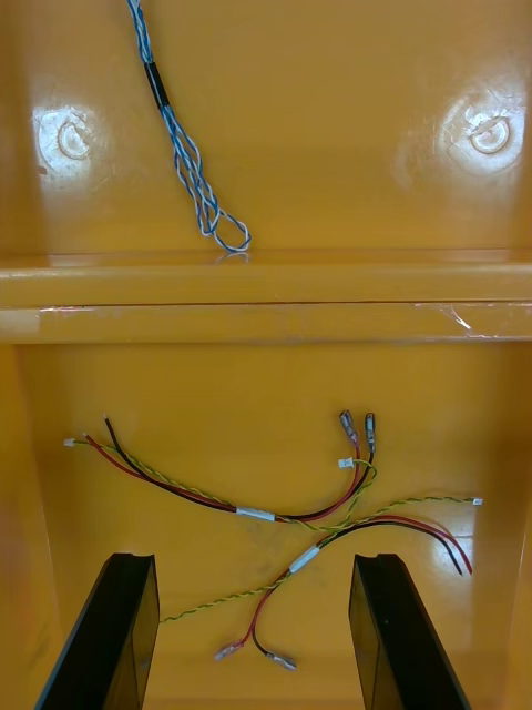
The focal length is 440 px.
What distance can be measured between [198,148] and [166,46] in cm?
4.8

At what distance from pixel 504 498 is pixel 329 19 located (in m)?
0.276

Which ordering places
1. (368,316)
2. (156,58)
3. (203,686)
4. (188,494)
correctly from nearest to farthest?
(368,316)
(156,58)
(188,494)
(203,686)

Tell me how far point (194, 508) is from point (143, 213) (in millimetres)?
173

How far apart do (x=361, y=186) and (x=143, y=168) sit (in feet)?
0.365

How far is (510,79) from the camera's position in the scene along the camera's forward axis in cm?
20.9

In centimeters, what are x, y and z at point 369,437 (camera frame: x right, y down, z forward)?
(6.4, 4.7, 24.6)

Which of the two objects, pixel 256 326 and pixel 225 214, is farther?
pixel 225 214

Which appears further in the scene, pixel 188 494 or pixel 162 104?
pixel 188 494

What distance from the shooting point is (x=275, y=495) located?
262mm

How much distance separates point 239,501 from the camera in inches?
10.37

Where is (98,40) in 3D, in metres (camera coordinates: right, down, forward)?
(-0.076, -0.151, 0.208)

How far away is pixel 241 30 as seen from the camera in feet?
0.674

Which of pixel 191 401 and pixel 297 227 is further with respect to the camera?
pixel 191 401

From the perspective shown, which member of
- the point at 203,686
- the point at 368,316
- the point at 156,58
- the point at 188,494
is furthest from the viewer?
the point at 203,686

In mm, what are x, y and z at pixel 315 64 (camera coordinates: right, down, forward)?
(28, -140, 209)

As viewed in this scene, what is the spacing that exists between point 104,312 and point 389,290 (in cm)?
11.3

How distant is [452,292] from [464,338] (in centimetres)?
2.1

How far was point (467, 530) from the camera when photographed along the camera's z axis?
0.266 meters

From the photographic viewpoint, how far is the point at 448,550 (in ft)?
0.885

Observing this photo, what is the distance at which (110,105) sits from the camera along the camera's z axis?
21.4 cm

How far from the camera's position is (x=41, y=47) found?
0.209 meters

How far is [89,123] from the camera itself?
0.217m
